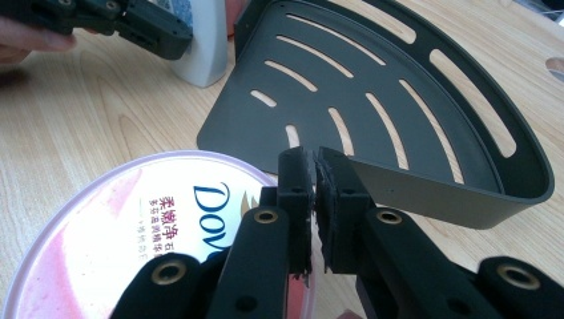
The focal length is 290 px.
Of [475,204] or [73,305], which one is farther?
[475,204]

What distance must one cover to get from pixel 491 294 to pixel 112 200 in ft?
0.38

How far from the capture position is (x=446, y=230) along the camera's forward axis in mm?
187

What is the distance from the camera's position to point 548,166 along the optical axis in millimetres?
175

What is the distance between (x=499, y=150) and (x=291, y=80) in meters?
0.17

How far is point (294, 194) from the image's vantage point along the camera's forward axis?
0.252ft

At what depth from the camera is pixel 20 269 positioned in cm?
9.2

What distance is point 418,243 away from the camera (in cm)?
6.1

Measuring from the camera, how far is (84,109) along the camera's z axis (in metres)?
0.21

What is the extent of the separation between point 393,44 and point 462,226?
18.0 cm

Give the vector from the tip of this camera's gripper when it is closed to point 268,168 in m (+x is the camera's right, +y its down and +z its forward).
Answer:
(-0.018, 0.000, 0.088)

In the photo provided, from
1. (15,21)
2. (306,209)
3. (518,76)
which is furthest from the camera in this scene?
(518,76)

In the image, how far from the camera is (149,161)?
11.6cm

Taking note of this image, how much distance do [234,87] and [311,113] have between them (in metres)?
0.07

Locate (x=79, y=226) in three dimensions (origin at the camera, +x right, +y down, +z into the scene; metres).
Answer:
(-0.070, 0.024, 0.100)

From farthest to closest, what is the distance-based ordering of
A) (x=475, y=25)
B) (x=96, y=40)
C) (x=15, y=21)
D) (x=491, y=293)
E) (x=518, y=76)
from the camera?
(x=475, y=25)
(x=518, y=76)
(x=96, y=40)
(x=15, y=21)
(x=491, y=293)

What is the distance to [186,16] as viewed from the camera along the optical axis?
196 millimetres

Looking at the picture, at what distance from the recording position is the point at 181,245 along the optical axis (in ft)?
0.33

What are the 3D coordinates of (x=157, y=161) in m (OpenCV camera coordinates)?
(-0.050, 0.001, 0.116)

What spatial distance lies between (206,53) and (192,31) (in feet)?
0.06

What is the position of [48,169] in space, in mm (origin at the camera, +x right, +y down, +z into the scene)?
(-151, 7, 186)

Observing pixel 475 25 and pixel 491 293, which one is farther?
pixel 475 25

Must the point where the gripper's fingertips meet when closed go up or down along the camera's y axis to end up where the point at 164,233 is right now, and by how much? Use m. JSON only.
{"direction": "down", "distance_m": 0.019}

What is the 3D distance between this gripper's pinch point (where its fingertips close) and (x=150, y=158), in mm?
62

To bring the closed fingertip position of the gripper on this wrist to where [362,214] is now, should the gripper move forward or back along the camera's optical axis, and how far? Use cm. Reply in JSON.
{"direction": "back", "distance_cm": 3.7}

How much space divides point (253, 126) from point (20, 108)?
0.17 metres

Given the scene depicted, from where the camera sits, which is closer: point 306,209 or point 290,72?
point 306,209
